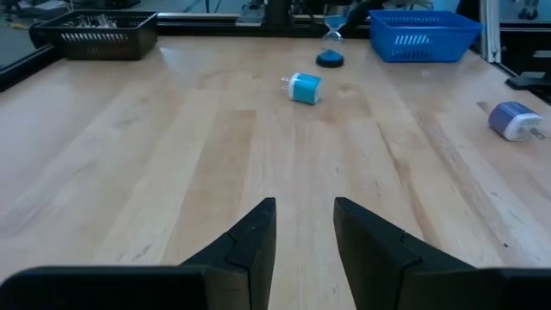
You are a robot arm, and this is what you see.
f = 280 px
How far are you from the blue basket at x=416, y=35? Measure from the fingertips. The fingertips are 42.7 centimetres from the blue basket at x=416, y=35.
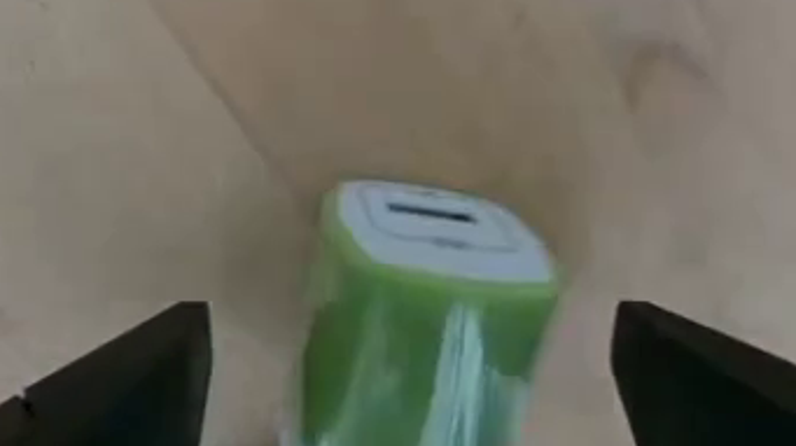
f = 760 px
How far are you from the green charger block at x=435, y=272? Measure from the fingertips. The fingertips are 2.1 centimetres from the green charger block at x=435, y=272.
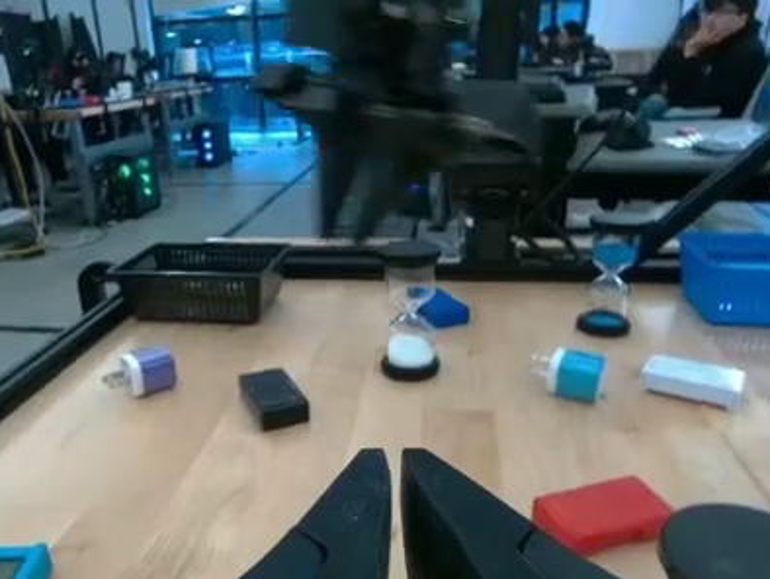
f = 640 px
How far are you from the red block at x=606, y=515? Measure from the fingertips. The fingertips are 24.5 centimetres from the red block at x=606, y=515.
